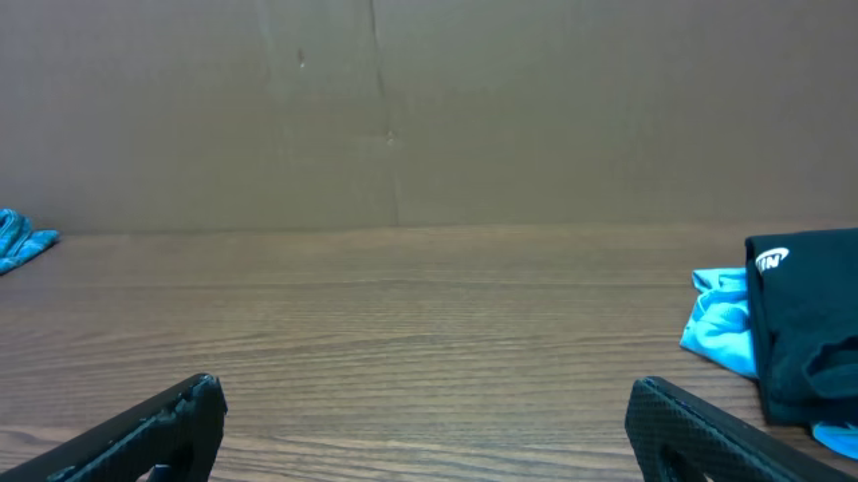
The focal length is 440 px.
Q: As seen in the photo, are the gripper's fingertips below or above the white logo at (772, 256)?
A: Below.
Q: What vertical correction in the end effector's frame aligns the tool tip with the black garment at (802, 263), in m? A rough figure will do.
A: Down: 0.08 m.
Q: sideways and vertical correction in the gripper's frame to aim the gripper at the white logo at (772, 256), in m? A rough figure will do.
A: Right: 0.28 m, down: 0.09 m.
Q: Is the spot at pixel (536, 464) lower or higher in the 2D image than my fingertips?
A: Lower.
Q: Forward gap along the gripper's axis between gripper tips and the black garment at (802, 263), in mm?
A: 224 mm.
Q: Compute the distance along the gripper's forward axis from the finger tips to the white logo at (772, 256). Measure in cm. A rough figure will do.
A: 24 cm.
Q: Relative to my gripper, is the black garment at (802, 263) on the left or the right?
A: Right.
